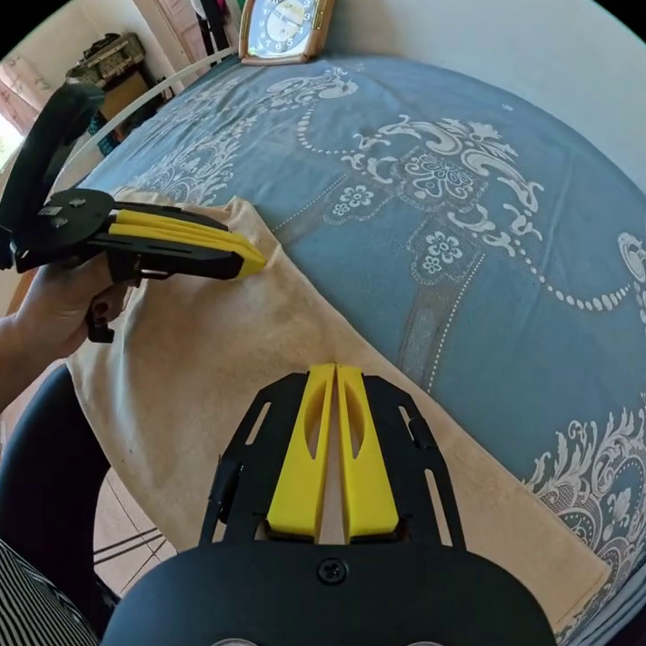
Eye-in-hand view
Operator: Distance between the point at [498, 348] and the point at [473, 392] please
A. 3.0 inches
B. 1.0 inches
C. 0.6 inches
D. 1.7 inches
Robot: D
Operator: Distance between the point at [318, 352] and the point at [336, 303] please
A. 2.0 inches
B. 2.9 inches
Robot: A
Operator: Distance between the point at [440, 239] and the point at [159, 393] please
A. 1.1 inches
B. 11.5 inches
C. 2.4 inches
D. 5.2 inches
Robot: B
Operator: quick q: the point at [473, 392] under 5 inches from the cam?
A. Yes
B. No
Robot: B
Operator: Is the point at [318, 352] farther from the camera than the point at [143, 332]?
A. Yes
B. No
Robot: B
